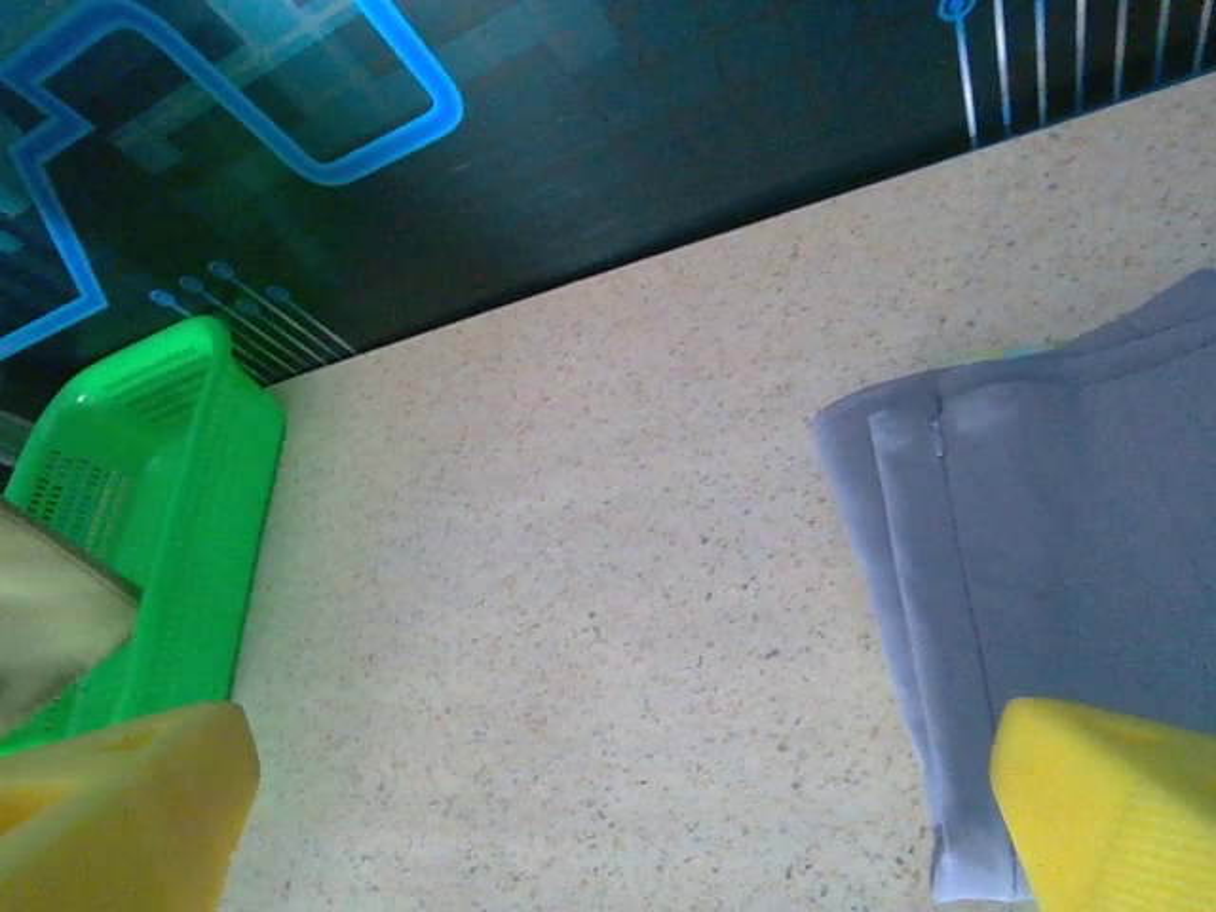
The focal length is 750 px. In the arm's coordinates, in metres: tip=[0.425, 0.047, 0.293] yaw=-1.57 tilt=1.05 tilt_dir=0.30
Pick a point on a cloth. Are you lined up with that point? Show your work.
Cloth: pixel (1028, 498)
Where the gripper would land if lowered vertically: (928, 842)
Error right in the image ≈ 0.068 m
Error up in the image ≈ 0.110 m
Image right, in the arm's axes = (cos(yaw), sin(yaw)) = (cos(-1.57), sin(-1.57)) = (0.001, -1.000)
Image up, in the arm's axes = (-sin(yaw), cos(yaw)) = (1.000, 0.001)
Move = error right × image right + error up × image up = 0.068 × (0.001, -1.000) + 0.110 × (1.000, 0.001) = (0.110, -0.068) m
New position = tip + move = (0.425, 0.047) + (0.110, -0.068) = (0.535, -0.021) m
Length of the move = √(0.110² + (-0.068)²) = 0.129 m
Lined up (within 0.02 m)? 0.129 ≥ 0.02, so no
